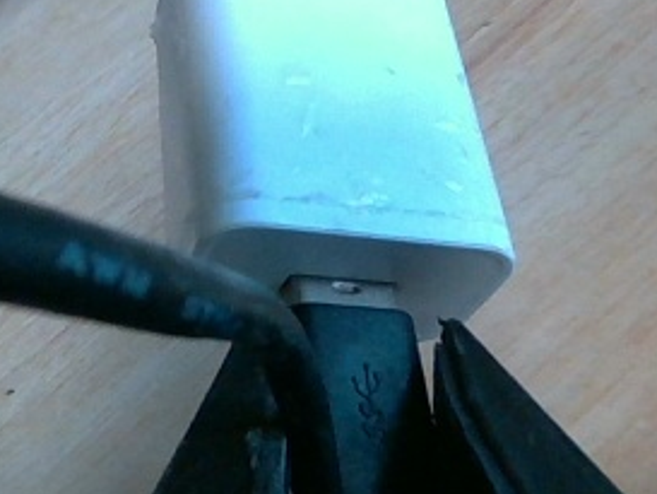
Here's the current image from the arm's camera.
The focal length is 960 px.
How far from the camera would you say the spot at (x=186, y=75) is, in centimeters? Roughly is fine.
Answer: 11 cm
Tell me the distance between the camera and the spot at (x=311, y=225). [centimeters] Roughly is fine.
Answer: 10 cm
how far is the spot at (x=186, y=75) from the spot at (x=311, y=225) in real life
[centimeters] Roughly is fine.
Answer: 3 cm
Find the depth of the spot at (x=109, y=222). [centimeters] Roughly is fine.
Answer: 24 cm
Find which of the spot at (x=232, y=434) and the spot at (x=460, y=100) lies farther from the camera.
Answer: the spot at (x=460, y=100)
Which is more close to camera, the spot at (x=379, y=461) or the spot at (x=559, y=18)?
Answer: the spot at (x=379, y=461)
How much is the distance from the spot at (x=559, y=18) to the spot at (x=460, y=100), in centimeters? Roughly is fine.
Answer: 15 cm
